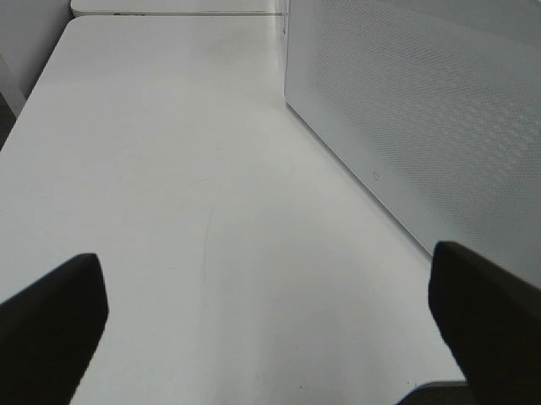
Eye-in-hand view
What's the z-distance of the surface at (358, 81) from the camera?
About 39.7 cm
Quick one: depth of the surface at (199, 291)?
About 38.3 cm
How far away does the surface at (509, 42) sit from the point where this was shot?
About 25.4 cm
